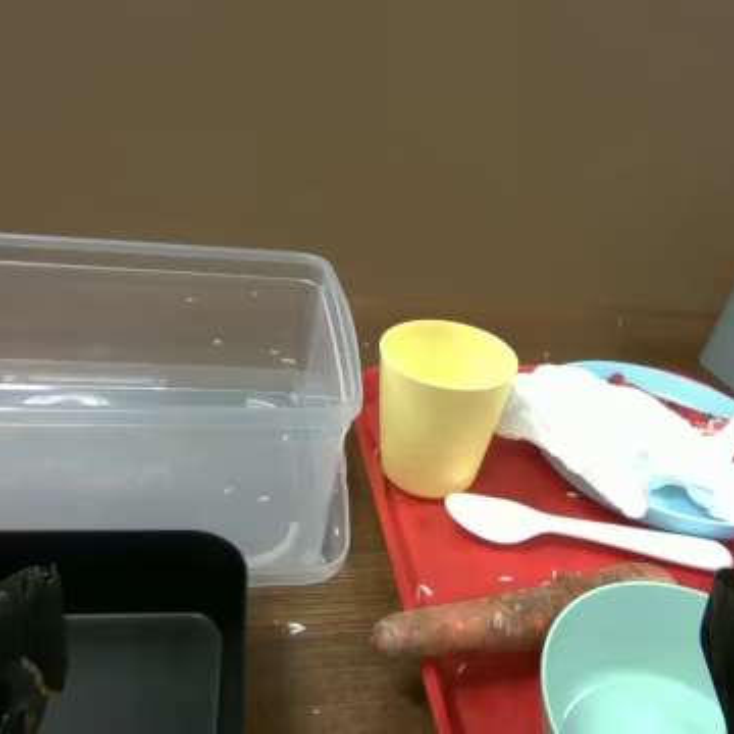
Tell me whether the hand should shift up or down, as the wrist camera sees it, to point at the pale green bowl seen at <624, 673>.
a) up
b) down
-> b
If we only count the gripper's forward direction, how far is the cup seen at <449, 368> from the fingertips?
a) 23.9 inches
b) 11.2 inches
-> b
Gripper needs to go left or right to reach the pale green bowl seen at <624, 673>?
a) right
b) left
-> a
How far from the camera would you say the pale green bowl seen at <624, 673> is?
a) 21.6 inches
b) 11.0 inches
c) 5.6 inches
-> b
How far in the gripper's pointing direction does the small pale blue bowl seen at <675, 512> lie beyond the fingertips?
a) 16.0 inches
b) 5.8 inches
c) 9.6 inches
-> c
How far does the small pale blue bowl seen at <675, 512> sit to either side of the jaws?
a) 6.8 inches right
b) 6.8 inches left
-> a
